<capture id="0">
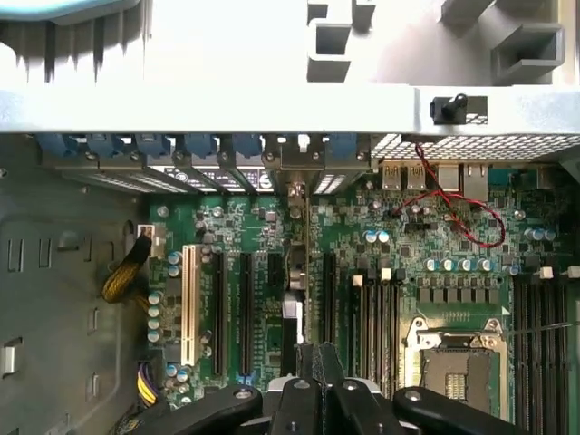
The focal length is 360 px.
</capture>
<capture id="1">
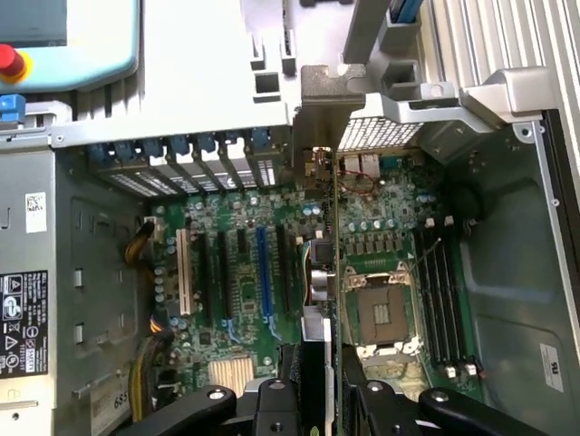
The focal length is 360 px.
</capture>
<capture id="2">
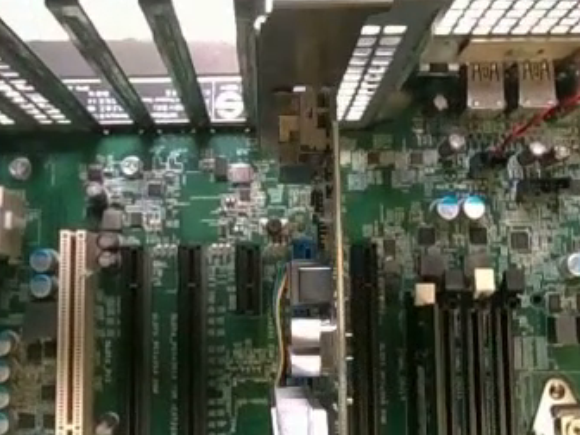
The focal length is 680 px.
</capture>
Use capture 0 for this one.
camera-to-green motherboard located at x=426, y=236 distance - 0.269m
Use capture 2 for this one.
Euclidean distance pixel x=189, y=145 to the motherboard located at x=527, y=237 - 0.128m
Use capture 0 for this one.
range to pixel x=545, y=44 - 0.259m
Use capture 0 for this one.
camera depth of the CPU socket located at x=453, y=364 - 0.264m
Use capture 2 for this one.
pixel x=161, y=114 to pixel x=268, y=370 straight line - 0.098m
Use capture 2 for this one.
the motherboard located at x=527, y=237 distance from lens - 0.251m
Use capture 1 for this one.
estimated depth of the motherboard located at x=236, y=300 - 0.368m
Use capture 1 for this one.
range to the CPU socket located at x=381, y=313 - 0.366m
